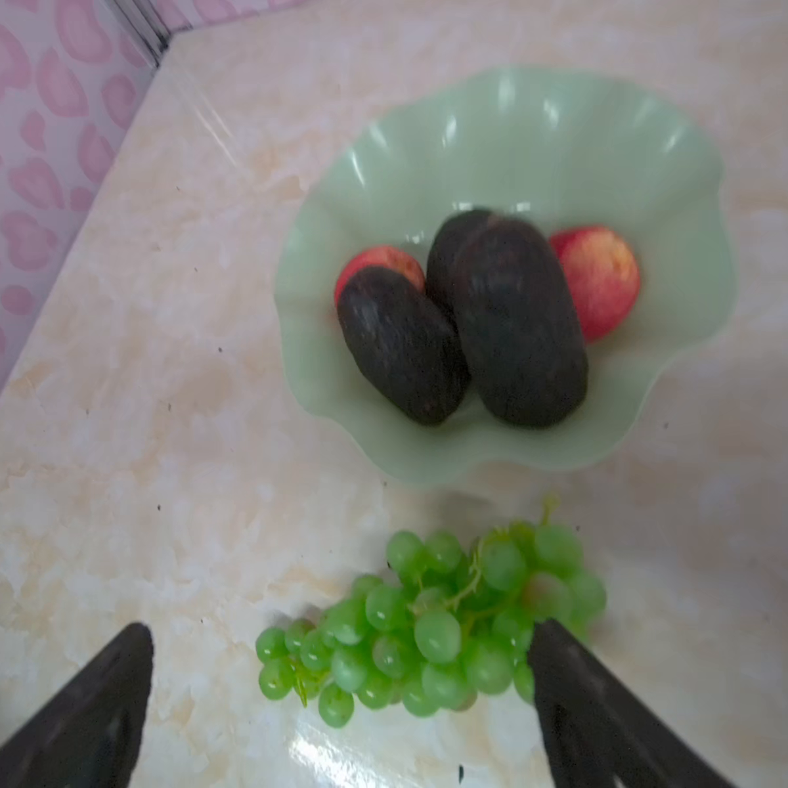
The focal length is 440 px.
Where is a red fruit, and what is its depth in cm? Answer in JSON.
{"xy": [597, 258], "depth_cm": 20.0}
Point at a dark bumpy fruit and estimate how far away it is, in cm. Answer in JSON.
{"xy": [522, 340], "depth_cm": 17.5}
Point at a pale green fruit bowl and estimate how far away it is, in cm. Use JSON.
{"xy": [566, 149], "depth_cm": 25.0}
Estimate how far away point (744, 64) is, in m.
0.27
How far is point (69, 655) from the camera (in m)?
0.32
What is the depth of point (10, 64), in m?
0.49
